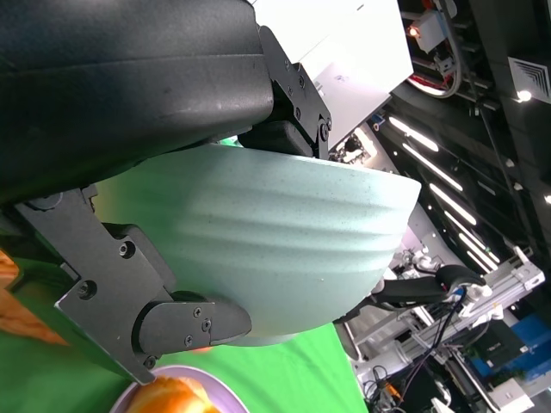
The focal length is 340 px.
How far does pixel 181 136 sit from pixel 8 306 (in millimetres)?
228

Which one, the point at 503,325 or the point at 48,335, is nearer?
the point at 48,335

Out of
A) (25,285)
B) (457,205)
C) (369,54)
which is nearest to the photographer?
(25,285)

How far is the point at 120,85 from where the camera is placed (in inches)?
2.81

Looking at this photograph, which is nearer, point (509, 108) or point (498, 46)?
point (498, 46)

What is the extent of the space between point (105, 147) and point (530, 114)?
4.727 metres

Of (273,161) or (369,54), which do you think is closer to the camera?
(273,161)

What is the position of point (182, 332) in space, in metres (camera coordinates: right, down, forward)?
(-0.035, 0.045, 0.119)

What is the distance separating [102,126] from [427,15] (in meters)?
4.303

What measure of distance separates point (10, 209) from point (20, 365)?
235 mm

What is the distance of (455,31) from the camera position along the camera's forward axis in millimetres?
3597

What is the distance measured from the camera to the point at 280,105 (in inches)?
5.33

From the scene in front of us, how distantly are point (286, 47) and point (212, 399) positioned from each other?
1.770 meters

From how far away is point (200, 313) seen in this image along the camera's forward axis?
12.5 centimetres

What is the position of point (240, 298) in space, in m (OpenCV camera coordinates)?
(-0.018, 0.040, 0.146)

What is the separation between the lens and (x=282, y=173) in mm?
137

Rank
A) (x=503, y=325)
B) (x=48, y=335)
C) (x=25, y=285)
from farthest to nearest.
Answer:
(x=503, y=325) > (x=48, y=335) > (x=25, y=285)

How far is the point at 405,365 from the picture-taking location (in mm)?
2307

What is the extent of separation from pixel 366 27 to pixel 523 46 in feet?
7.930

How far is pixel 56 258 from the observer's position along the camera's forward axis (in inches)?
3.23

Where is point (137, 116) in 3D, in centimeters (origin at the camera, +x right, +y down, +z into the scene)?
(-3.2, -2.0, 7.5)

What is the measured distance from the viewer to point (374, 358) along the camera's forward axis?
2387mm

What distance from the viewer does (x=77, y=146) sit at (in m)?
0.071
